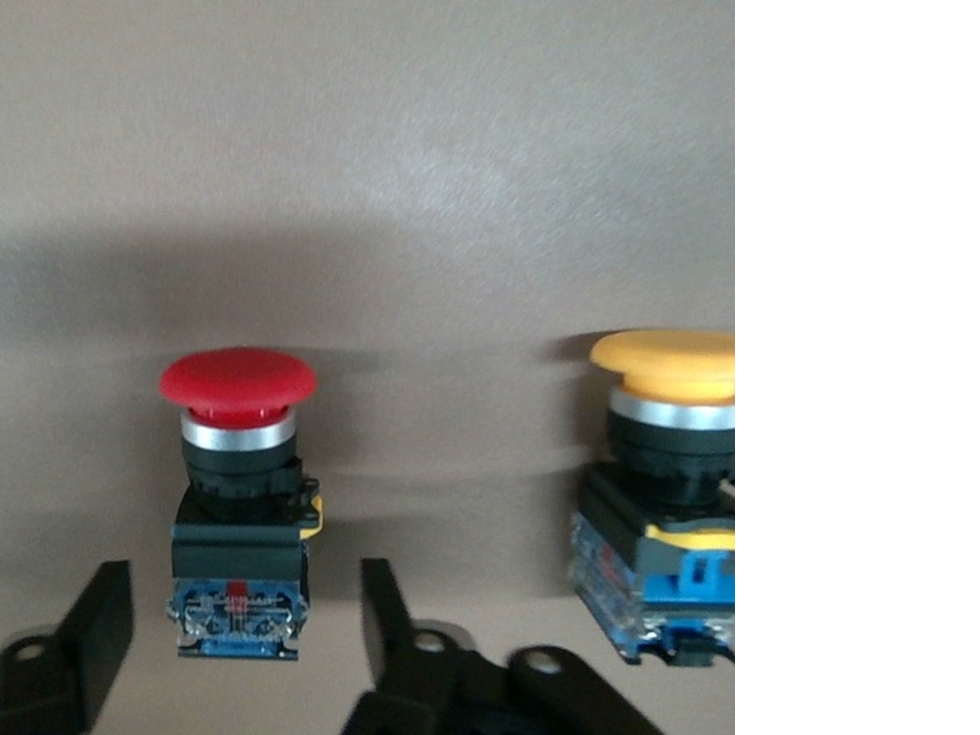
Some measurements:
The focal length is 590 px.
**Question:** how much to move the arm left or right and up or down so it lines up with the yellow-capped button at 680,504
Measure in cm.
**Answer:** 10.3 cm right and 3.1 cm up should do it.

